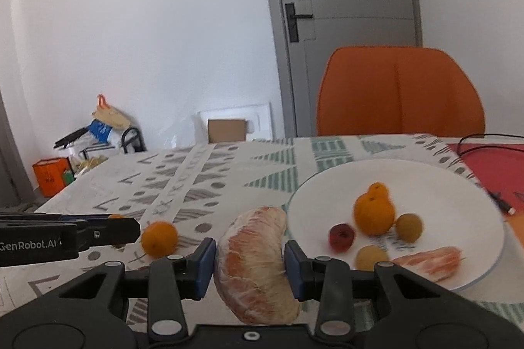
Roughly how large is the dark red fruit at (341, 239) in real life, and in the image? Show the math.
Actual size ≈ 2.4 cm
Edges: (341, 223), (341, 252)
Size in the image = 252 - 223 = 29 px
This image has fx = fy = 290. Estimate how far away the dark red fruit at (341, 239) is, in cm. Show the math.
Distance from the camera = focal length · actual size / size in the image = 290 · 2.4 / 29 = 24.0 cm
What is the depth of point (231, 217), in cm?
32.1
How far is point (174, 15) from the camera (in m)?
1.52
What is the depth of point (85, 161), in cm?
190.5
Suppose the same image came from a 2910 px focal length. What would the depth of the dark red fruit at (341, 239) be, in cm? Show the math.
Distance from the camera = focal length · actual size / size in the image = 2910 · 2.4 / 29 = 240.8 cm
